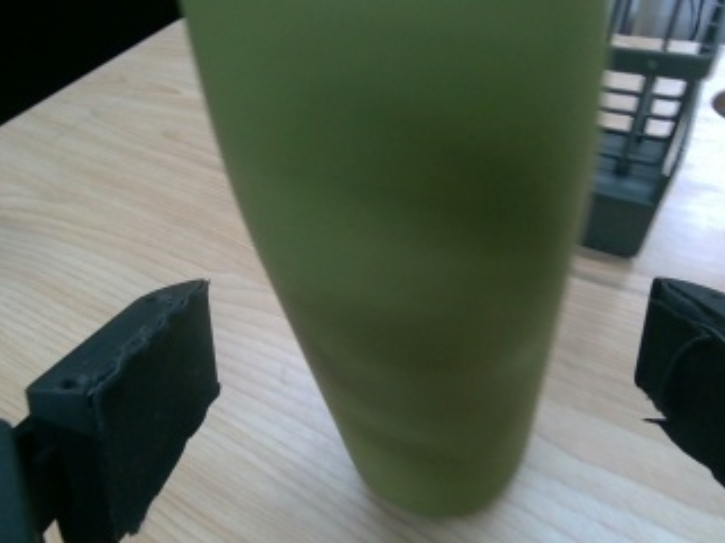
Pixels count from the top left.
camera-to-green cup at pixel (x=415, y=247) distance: 82 millimetres
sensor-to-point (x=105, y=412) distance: 63 millimetres
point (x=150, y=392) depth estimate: 73 millimetres
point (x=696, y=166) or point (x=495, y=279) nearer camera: point (x=495, y=279)
